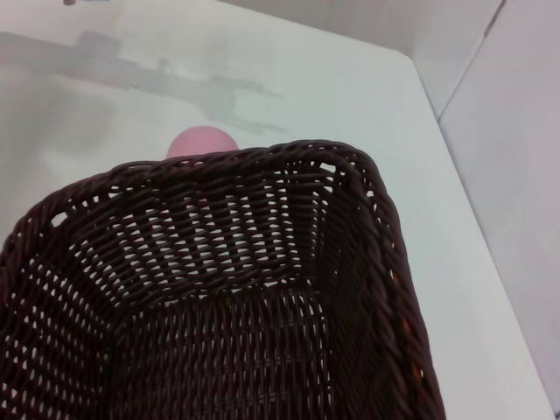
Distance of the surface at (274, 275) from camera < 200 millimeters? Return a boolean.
False
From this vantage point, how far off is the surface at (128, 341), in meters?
0.364
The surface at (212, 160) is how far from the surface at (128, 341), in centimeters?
14.0
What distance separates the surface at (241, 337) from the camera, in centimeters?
37.7
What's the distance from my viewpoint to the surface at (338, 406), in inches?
13.6
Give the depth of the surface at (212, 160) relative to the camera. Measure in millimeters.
330
